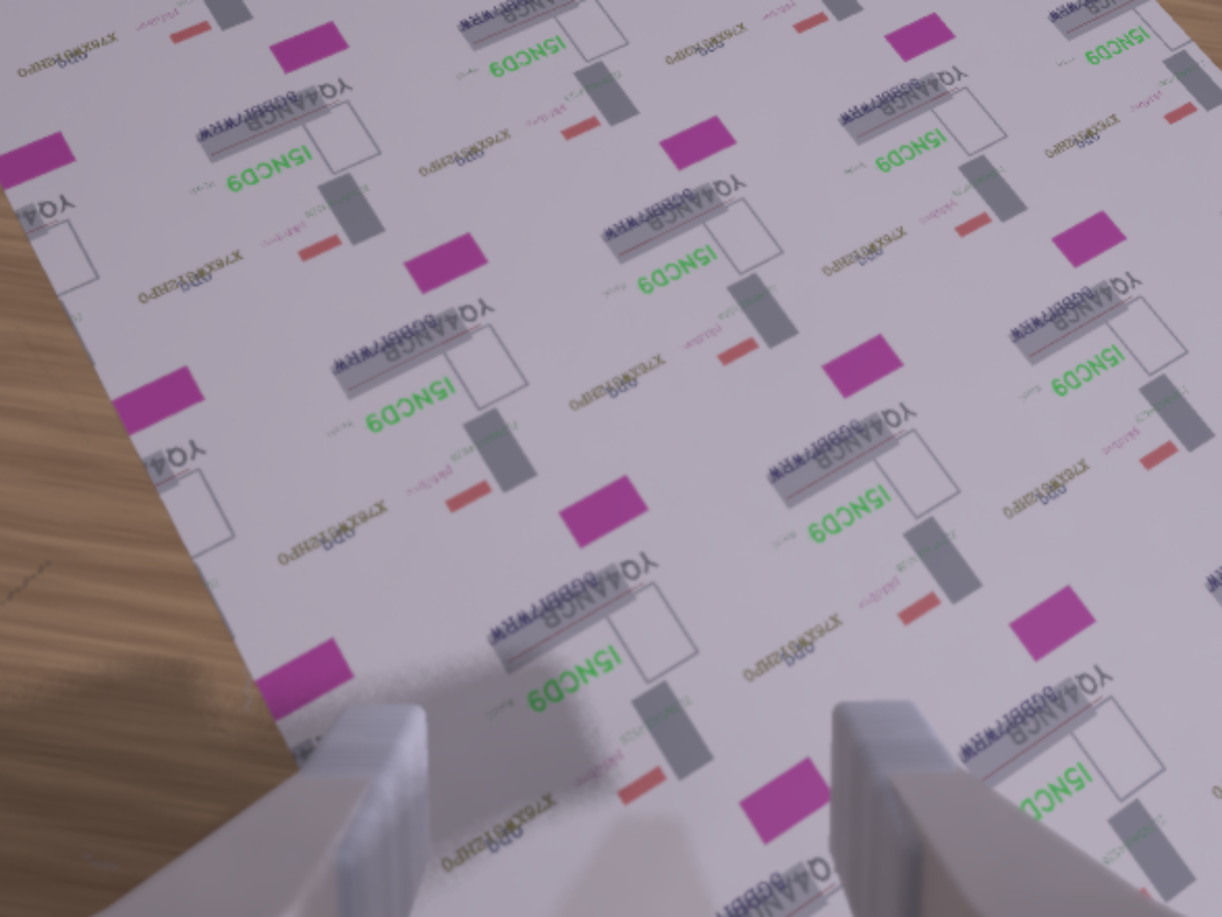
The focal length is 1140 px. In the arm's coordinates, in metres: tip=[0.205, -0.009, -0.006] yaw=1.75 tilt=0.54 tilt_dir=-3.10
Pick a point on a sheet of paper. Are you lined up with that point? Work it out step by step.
Sheet of paper: at (696, 403)
Where the gripper would land: (607, 806)
Offset right in the image ≈ 0.015 m
Offset up in the image ≈ 0.063 m
Image right, in the arm's axes = (cos(yaw), sin(yaw)) = (cos(1.75), sin(1.75)) = (-0.178, 0.984)
Image up, in the arm's axes = (-sin(yaw), cos(yaw)) = (-0.984, -0.178)
Move = offset right × image right + offset up × image up = 0.015 × (-0.178, 0.984) + 0.063 × (-0.984, -0.178) = (-0.065, 0.004) m
New position = tip + move = (0.205, -0.009) + (-0.065, 0.004) = (0.140, -0.005) m
Distance to move = √((-0.065)² + 0.004²) = 0.065 m
Lined up (within 0.02 m)? 0.065 ≥ 0.02, so no
